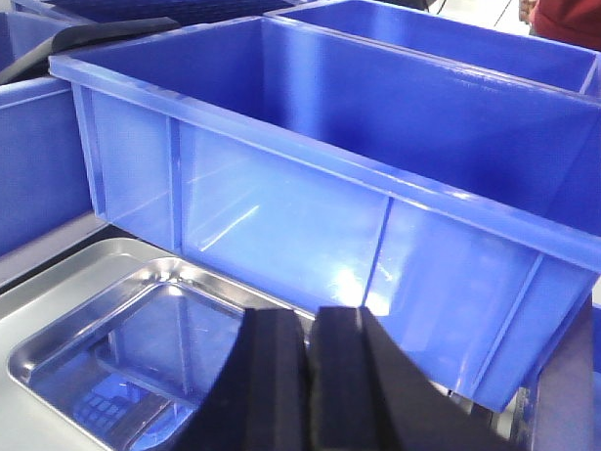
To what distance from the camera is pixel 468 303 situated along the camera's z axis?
0.344 m

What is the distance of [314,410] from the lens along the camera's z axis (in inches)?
3.16

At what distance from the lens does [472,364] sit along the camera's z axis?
367 mm

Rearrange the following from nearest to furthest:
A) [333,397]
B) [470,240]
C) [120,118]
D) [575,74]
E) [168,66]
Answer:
1. [333,397]
2. [470,240]
3. [120,118]
4. [168,66]
5. [575,74]

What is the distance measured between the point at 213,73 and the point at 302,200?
0.323 m

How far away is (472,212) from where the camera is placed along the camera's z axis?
0.983ft

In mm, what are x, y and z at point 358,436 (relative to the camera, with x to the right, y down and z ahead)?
(9, 32, 74)

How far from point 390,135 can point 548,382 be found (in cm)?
40.1

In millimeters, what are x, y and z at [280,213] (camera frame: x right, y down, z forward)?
(-16, -10, 390)

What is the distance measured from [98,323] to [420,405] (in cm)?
39.4

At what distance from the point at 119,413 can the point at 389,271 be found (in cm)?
22.1

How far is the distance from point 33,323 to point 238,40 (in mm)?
424

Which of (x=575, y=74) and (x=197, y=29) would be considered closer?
(x=197, y=29)

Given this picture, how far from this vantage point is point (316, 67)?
2.181 ft

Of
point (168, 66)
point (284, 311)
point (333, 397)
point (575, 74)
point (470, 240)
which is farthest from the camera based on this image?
point (575, 74)

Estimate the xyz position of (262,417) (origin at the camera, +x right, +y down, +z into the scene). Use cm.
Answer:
(-0.6, 2.9, 7.6)

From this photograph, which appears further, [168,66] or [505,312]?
[168,66]

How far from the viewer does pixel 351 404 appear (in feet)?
0.267

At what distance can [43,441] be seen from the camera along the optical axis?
32.4cm

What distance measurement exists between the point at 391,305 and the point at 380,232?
0.220ft

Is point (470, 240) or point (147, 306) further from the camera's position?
point (147, 306)

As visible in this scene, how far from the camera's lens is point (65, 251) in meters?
0.486

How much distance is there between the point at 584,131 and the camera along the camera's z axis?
1.697 ft
